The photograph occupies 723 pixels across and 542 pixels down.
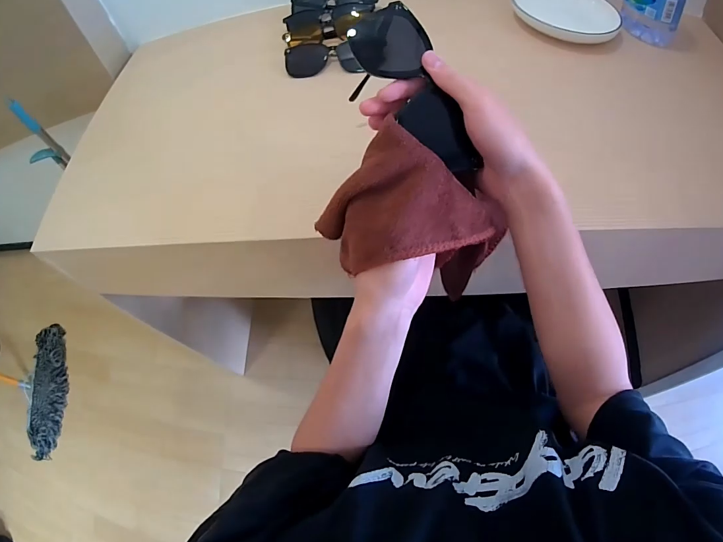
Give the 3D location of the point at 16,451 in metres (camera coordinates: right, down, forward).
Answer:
(-1.336, 0.729, 1.025)

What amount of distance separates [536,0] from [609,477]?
0.58 meters

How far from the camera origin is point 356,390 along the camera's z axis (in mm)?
324

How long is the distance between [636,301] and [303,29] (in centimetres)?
102.2

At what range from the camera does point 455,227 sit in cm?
27.1

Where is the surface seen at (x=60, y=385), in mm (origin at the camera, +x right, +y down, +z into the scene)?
(-1090, 433, 1132)

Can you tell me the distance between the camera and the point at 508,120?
252 millimetres

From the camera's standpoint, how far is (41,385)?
3.644 ft

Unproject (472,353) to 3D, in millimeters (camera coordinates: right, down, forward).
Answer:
(135, 102, 478)

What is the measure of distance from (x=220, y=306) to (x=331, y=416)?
29.25 inches

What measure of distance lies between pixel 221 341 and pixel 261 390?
190 mm

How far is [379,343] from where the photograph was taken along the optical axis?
1.000 ft

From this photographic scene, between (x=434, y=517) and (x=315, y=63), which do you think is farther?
(x=315, y=63)

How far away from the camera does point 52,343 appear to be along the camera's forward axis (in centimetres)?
117.0

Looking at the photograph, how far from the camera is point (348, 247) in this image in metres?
0.30

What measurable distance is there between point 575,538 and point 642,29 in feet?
2.18

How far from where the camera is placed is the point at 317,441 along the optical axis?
36.4 centimetres

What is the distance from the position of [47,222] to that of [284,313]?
30.73 inches

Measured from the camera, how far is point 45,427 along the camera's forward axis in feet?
3.50
